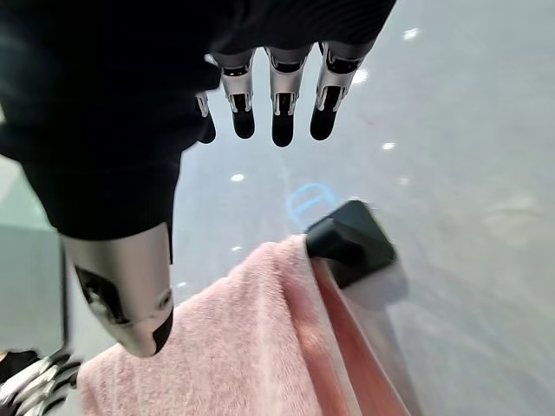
Of the pair point (251, 43) and point (536, 248), the one farther out is point (536, 248).
Point (151, 329) appears at a camera distance of 8.6 centimeters.
Seen from the camera, point (203, 224) lies at a depth of 44.1 centimeters.
Between point (344, 90) and point (143, 296), the nearer to the camera turns out to be point (143, 296).
From point (151, 329) to point (143, 296) it is 1.5 centimeters.
The camera is separated from point (136, 309) by 7.8 centimeters.
